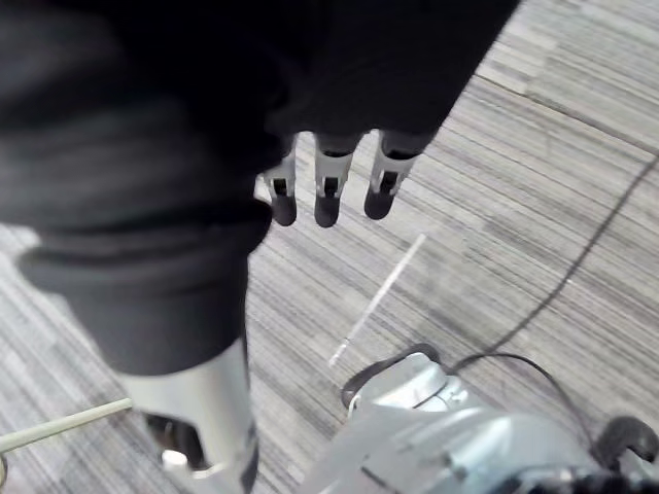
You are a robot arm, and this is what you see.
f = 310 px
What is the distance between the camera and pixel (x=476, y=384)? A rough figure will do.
52cm.

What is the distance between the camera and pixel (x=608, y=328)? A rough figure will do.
49cm.

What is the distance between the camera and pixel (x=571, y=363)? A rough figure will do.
50cm.

